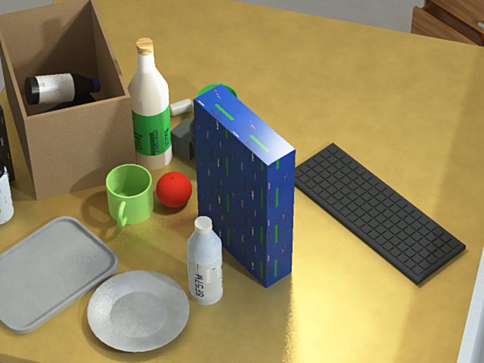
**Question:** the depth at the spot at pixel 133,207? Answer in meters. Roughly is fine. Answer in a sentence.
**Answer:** Looking through the camera, the spot at pixel 133,207 is about 2.8 metres away.

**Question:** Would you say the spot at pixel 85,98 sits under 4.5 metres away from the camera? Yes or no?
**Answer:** Yes

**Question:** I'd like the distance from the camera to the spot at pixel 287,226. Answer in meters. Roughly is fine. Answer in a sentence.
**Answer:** Along the camera's viewing axis, the spot at pixel 287,226 is 2.6 metres out.

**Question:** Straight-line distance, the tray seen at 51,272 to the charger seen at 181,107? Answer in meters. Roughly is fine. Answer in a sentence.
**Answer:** The 3D distance between the tray seen at 51,272 and the charger seen at 181,107 comes to 0.5 metres.

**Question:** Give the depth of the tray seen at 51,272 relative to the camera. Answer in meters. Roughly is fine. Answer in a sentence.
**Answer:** From where the picture was taken, the tray seen at 51,272 is about 2.7 metres away.

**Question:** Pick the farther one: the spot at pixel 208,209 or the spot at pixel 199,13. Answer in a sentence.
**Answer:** Of the spot at pixel 208,209 and the spot at pixel 199,13, the more remote from the camera is the spot at pixel 199,13.

